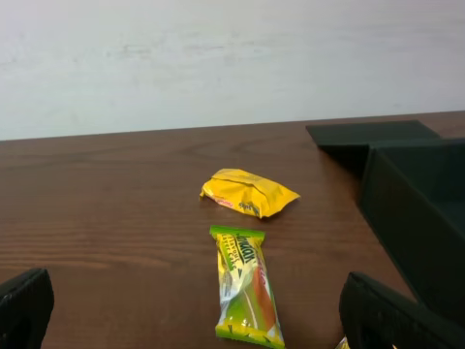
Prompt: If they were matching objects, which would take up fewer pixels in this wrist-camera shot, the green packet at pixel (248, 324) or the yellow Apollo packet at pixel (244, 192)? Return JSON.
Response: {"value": "the yellow Apollo packet"}

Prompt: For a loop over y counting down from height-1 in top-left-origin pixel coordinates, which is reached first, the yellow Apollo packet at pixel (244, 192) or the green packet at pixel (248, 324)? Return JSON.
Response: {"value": "the green packet"}

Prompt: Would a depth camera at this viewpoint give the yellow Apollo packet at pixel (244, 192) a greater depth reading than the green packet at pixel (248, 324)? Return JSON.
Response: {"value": "yes"}

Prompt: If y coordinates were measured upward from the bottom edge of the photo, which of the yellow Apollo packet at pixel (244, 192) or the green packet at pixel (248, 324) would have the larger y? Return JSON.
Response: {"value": "the yellow Apollo packet"}

